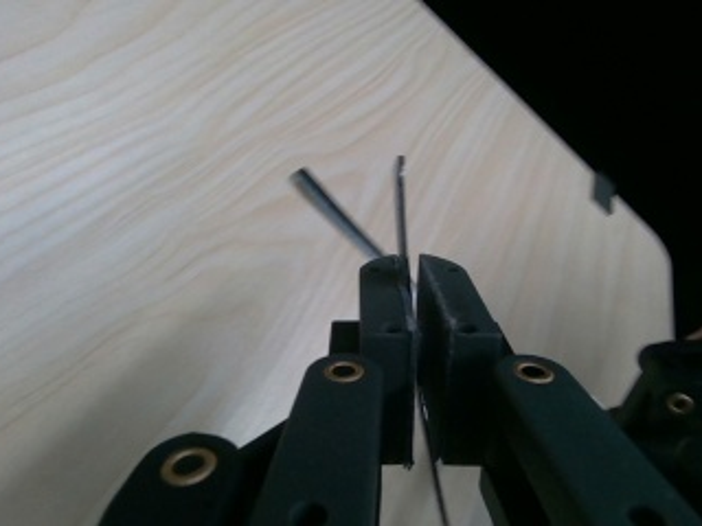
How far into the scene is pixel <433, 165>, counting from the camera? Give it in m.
0.271 m
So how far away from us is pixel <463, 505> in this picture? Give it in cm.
17.4 cm
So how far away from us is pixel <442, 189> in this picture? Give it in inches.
10.4 in
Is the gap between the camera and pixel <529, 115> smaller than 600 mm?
yes
